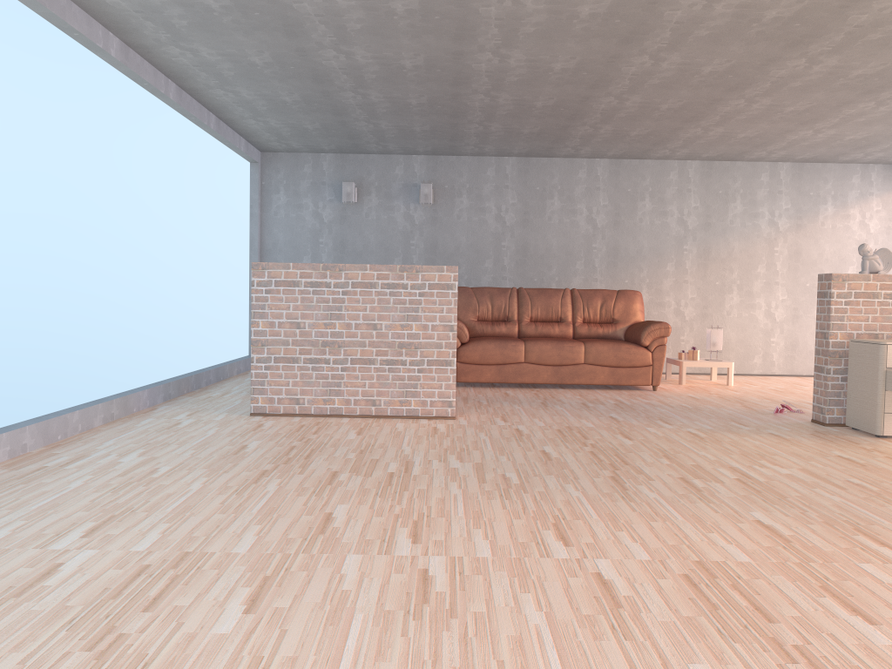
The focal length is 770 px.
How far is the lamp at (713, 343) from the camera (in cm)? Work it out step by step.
Opposite edges: (715, 326), (713, 359)
Real size: about 34.1 cm
Size in pixels = sqrt((715 - 713)^2 + (359 - 326)^2) = 33 px
Depth = focal length * real size / size in pixels = 770 * 34.1 / 33 = 795.7 cm
